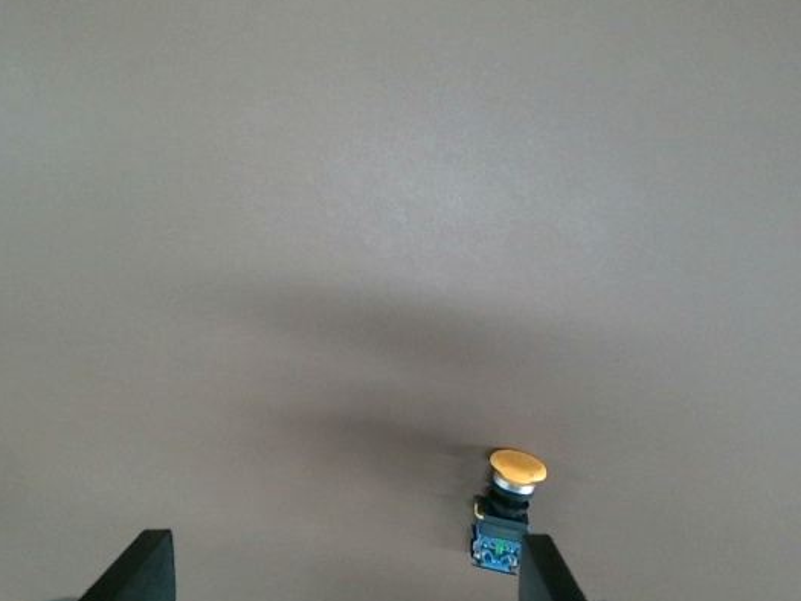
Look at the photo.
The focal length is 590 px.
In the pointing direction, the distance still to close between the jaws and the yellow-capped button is 232 millimeters.
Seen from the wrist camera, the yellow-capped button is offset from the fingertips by 99 millimeters to the right.
